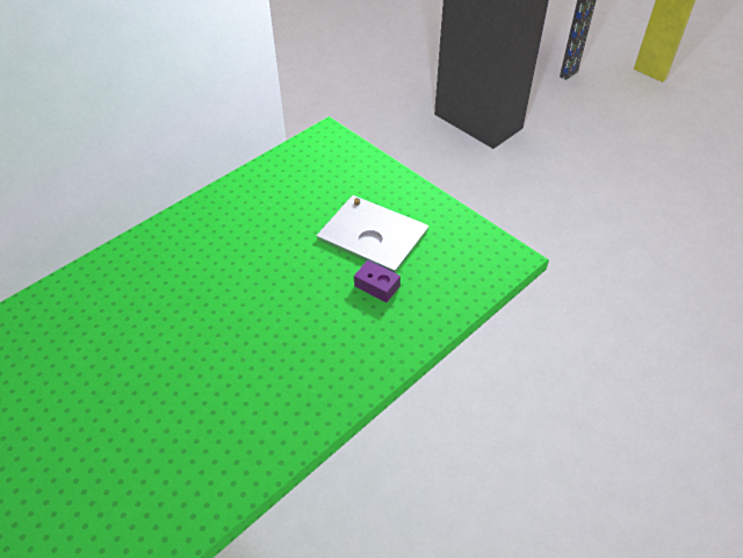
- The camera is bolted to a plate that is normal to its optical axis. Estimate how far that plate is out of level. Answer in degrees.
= 41
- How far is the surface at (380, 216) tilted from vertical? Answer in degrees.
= 90
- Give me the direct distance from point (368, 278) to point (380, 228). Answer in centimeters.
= 14
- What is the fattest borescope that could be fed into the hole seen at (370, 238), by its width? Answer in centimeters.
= 4
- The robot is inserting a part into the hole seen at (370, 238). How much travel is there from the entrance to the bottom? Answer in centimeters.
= 1
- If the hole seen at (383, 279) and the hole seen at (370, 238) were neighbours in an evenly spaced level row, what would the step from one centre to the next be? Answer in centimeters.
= 11
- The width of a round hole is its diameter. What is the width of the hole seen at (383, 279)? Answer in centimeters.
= 2
